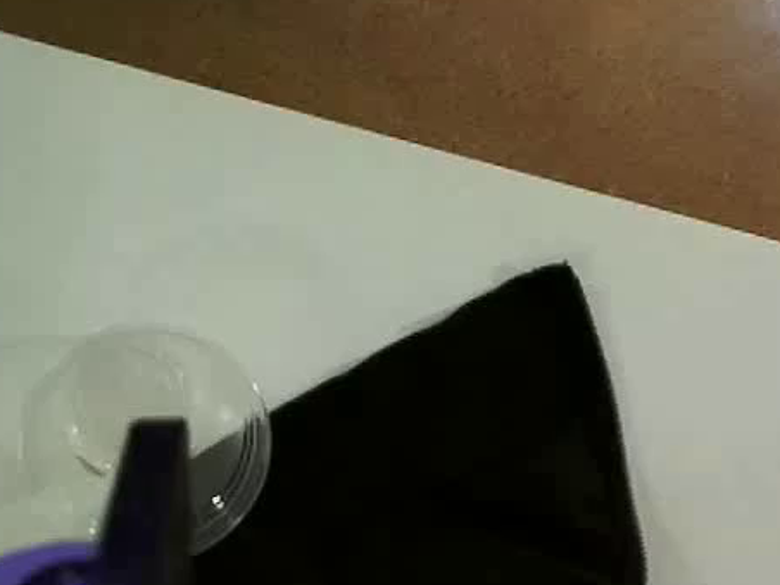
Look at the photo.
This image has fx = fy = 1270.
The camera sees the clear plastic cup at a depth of 55.3 centimeters.
